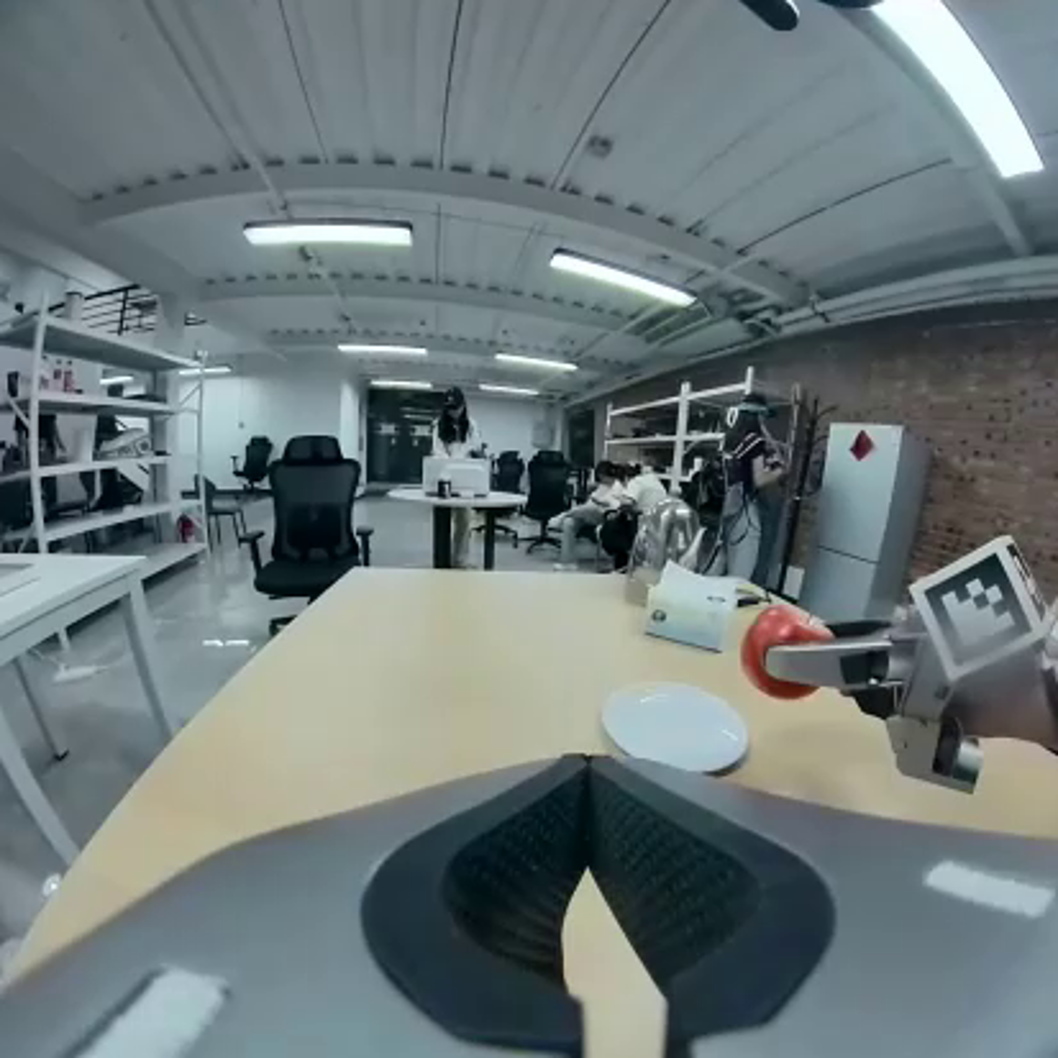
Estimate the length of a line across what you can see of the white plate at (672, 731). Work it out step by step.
Physical span ≈ 14.9 cm
Edge pixels: (606, 707), (747, 744)
Apparent span = sqrt((747 - 606)^2 + (744 - 707)^2) = 146 px
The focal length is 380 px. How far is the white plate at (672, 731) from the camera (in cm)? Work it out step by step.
Distance = focal length * physical span / apparent span = 380 * 14.9 / 146 = 38.8 cm
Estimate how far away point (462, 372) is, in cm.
497.1
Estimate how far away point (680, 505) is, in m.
0.744
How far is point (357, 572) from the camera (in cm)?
75.7
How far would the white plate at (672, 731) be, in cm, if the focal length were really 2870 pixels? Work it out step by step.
Distance = focal length * physical span / apparent span = 2870 * 14.9 / 146 = 292.9 cm
